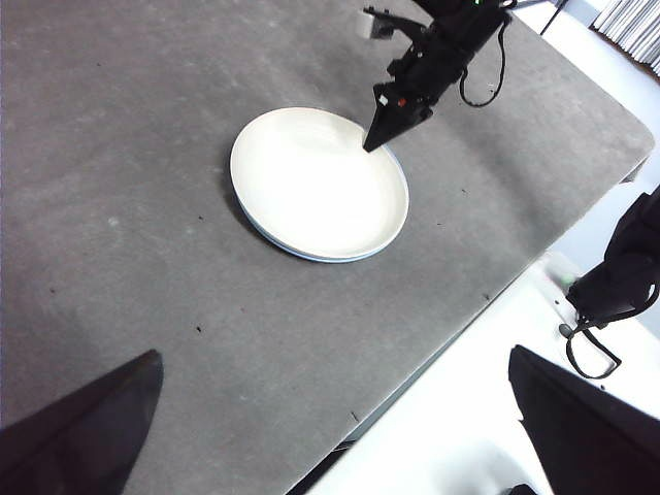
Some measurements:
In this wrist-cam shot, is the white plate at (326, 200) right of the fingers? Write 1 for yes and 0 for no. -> 0
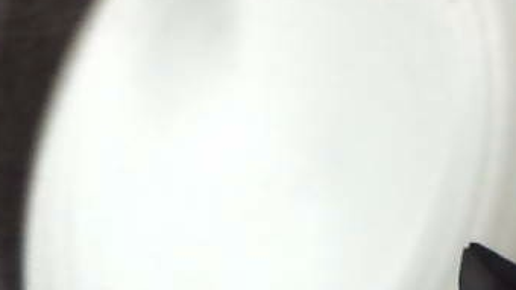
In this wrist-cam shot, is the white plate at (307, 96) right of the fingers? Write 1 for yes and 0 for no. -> 1
